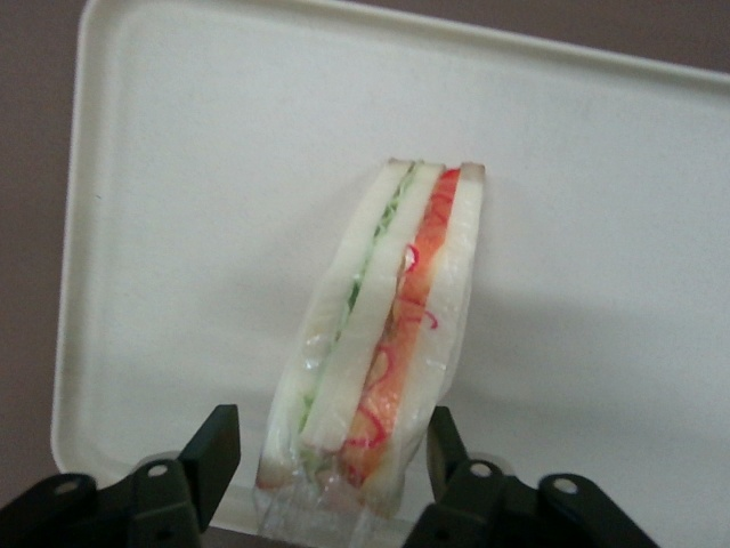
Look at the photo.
The camera is separated from the sandwich @ [376, 343] by 0.141 meters.
From the lens, pixel [449, 97] is about 0.202 meters away.
In camera coordinates, pixel [204, 55] has a depth of 0.205 meters.
The sandwich @ [376, 343] lies at a distance from pixel [309, 155] of about 0.110 meters.
The real-world distance between pixel [496, 158] and pixel [55, 107] is approximately 0.214 meters.
